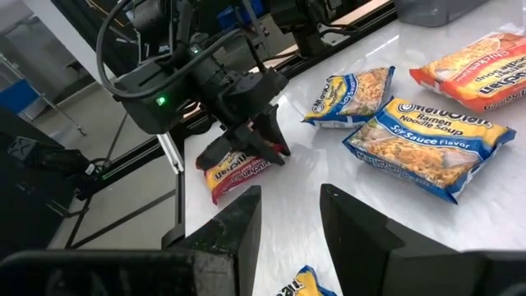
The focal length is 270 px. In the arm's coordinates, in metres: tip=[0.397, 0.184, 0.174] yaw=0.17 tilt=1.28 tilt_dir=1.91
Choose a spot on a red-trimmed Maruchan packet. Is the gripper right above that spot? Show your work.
Red-trimmed Maruchan packet: at (237, 171)
Going straight down, the gripper lands: below the picture
Gap right in the picture ≈ -0.135 m
Gap up in the picture ≈ 0.206 m
Picture right, in the arm's axes = (cos(yaw), sin(yaw)) = (cos(0.17), sin(0.17)) = (0.986, 0.169)
Picture up, in the arm's axes = (-sin(yaw), cos(yaw)) = (-0.169, 0.986)
Move = gap right * picture right + gap up * picture up = -0.135 * (0.986, 0.169) + 0.206 * (-0.169, 0.986) = (-0.168, 0.180) m
Target = tip + move = (0.397, 0.184) + (-0.168, 0.180) = (0.229, 0.364) m
Length of the move = sqrt((-0.168)^2 + 0.180^2) = 0.246 m
Lined up (within 0.02 m)? 0.246 >= 0.02, so no
